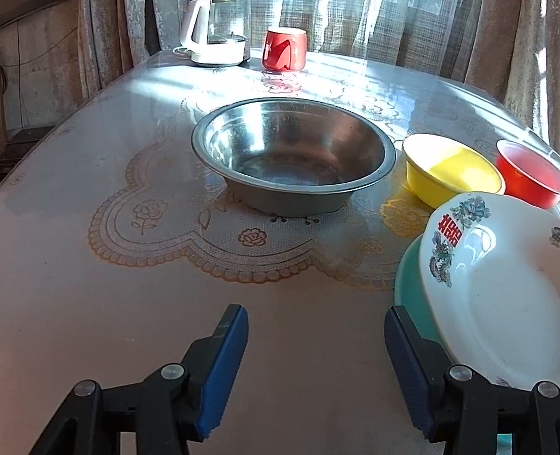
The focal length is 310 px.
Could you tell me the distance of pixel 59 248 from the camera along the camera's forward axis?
21.8 cm

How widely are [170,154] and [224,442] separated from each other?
0.942ft

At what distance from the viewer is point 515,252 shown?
0.662 feet

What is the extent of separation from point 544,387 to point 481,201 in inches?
7.65

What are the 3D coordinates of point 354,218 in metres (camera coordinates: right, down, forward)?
(0.064, -0.008, 0.263)

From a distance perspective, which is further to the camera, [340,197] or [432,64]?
[432,64]

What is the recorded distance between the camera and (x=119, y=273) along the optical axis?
206 millimetres

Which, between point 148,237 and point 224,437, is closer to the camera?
point 224,437

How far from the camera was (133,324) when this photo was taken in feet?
0.587

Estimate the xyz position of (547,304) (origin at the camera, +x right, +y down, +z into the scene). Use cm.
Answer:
(20.4, 6.1, 16.9)

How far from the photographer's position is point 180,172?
30.0cm

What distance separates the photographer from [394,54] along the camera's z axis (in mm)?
963

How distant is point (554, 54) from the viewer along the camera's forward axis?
0.589 metres

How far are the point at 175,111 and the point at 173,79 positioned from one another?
0.176m

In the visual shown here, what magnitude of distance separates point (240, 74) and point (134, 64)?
23.53 inches

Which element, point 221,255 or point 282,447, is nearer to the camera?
point 282,447

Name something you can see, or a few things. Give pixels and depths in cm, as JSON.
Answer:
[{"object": "white plate", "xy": [520, 295], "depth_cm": 17.8}, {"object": "table", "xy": [113, 280], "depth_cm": 20.2}, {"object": "steel bowl", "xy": [292, 159], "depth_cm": 31.7}]

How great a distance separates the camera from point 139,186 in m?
0.281
